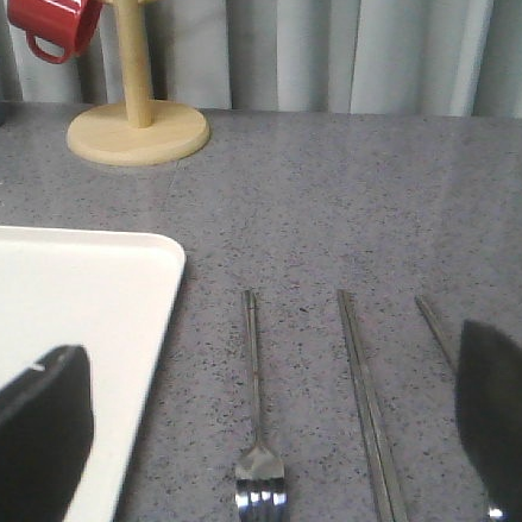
If this photo were flipped left-to-right, on which side would the slim shiny metal utensil near column 388, row 498 appear, right or left? Left.
Cropping steadily from the right border, which object starts losing pixels first: the fork near column 259, row 471 or the slim shiny metal utensil near column 388, row 498? The slim shiny metal utensil.
